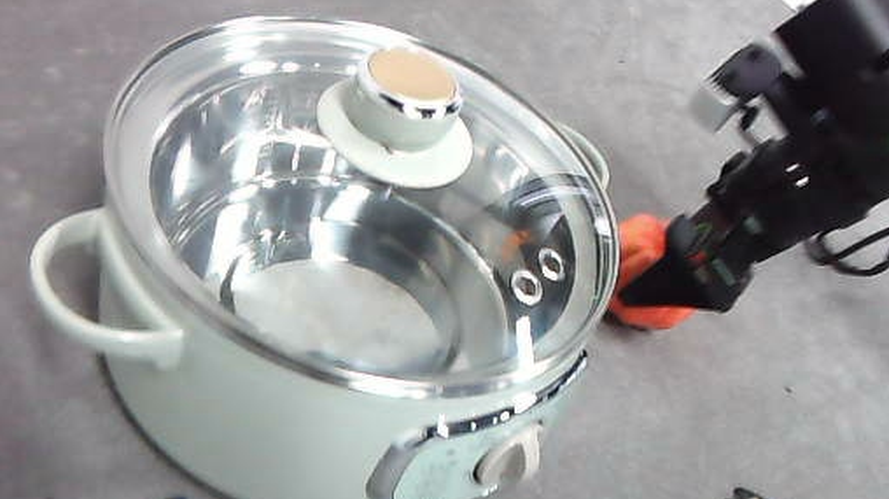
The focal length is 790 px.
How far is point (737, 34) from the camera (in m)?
0.922
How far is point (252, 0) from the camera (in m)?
0.671
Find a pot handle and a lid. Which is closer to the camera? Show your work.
Pot handle: at (156, 347), depth ≈ 31.3 cm
Lid: at (335, 186), depth ≈ 45.6 cm
Compare the depths: 31.3 < 45.6
Answer: pot handle
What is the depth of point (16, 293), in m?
0.441
